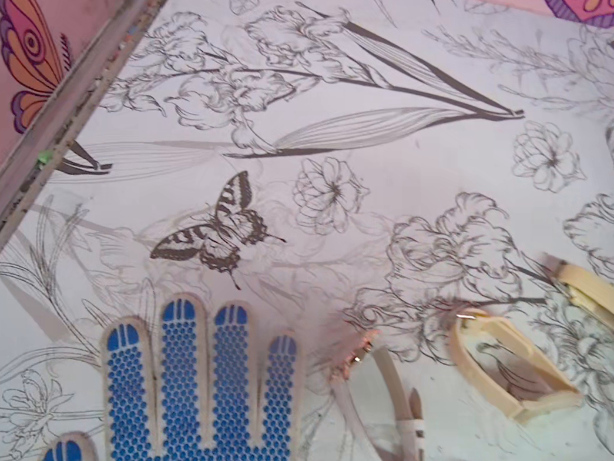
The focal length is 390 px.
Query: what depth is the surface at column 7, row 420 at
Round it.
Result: It's roughly 0.21 m from the lens.
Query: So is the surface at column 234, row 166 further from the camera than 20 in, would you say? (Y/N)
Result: N
